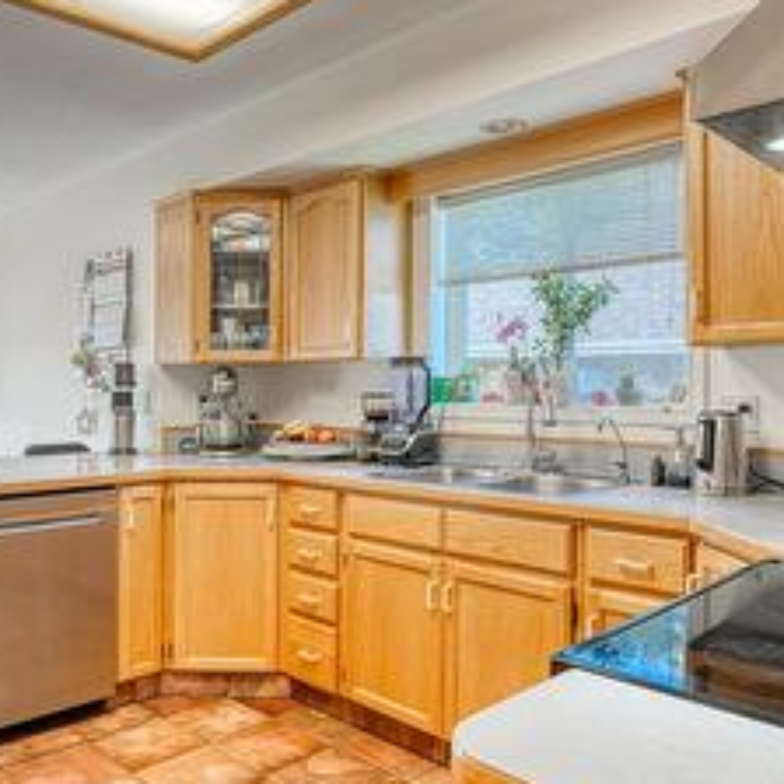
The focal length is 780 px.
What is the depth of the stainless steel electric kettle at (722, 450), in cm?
217.8
